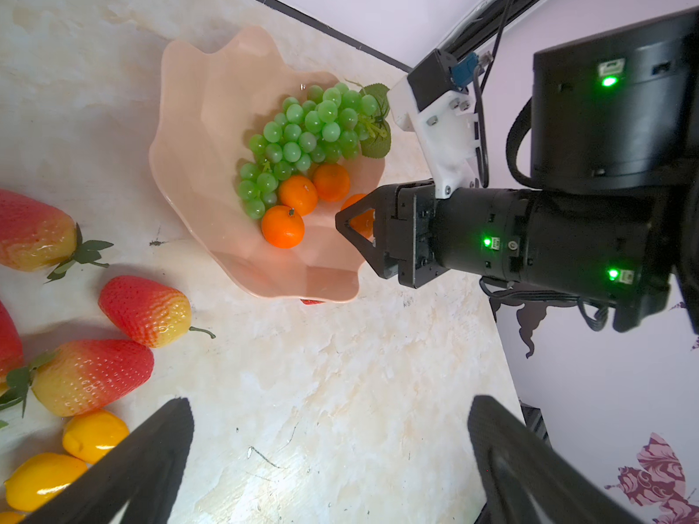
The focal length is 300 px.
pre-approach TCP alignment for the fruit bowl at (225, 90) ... Left by 9.8 cm; up by 8.8 cm
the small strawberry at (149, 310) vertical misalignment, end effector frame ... Down by 3.6 cm
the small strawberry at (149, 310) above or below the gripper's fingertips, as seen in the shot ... Above
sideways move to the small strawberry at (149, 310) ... Left by 12.0 cm
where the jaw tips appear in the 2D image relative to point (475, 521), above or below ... Above
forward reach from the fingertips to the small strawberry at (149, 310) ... 9.8 cm
